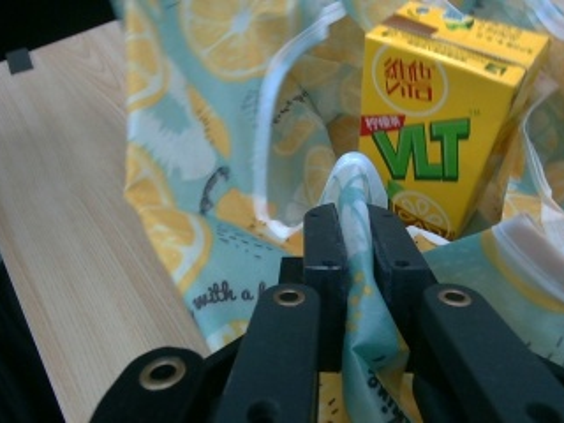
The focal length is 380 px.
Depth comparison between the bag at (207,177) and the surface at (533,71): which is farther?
The bag at (207,177)
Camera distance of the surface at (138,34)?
About 0.198 m
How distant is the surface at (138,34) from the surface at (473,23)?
About 0.157 m
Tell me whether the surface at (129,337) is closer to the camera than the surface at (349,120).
Yes
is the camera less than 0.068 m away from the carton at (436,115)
No
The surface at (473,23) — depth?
About 0.147 m
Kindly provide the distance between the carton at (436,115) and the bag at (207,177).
About 0.123 m
